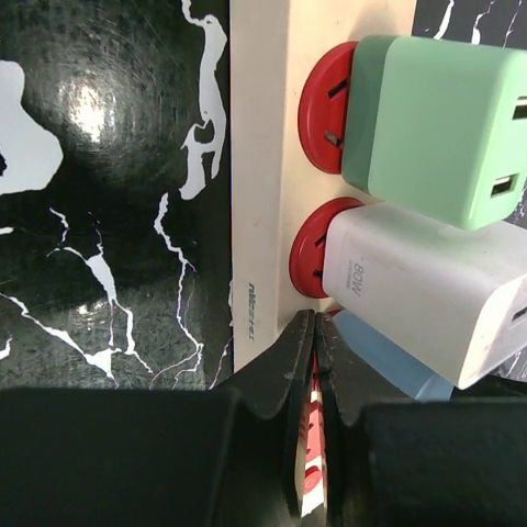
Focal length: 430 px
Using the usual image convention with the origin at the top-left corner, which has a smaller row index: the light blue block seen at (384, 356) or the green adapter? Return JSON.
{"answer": "the green adapter"}

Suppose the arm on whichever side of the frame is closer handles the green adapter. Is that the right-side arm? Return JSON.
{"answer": "yes"}

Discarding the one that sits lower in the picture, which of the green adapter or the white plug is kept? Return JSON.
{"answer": "the green adapter"}

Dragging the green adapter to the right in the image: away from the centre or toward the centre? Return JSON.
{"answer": "away from the centre"}

